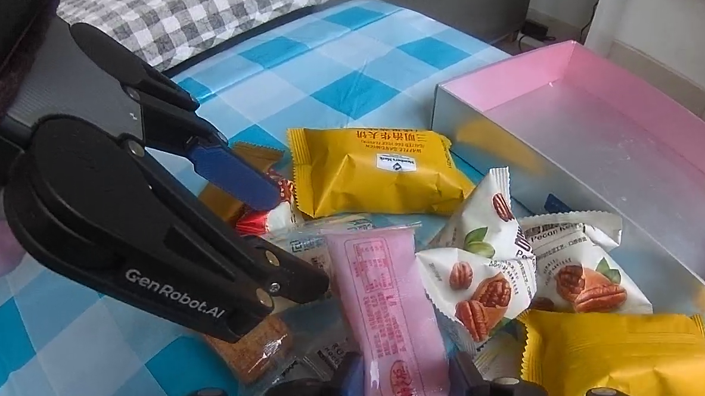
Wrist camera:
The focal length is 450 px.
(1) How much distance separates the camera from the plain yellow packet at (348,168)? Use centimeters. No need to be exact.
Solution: 25 centimeters
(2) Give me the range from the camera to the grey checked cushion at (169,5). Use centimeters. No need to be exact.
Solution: 33 centimeters
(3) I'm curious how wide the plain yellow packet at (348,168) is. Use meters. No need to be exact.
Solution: 0.05 meters
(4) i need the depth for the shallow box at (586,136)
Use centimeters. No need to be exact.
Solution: 35 centimeters
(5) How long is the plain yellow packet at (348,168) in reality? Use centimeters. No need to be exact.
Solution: 10 centimeters
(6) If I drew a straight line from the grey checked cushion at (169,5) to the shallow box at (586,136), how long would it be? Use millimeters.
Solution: 409 millimeters
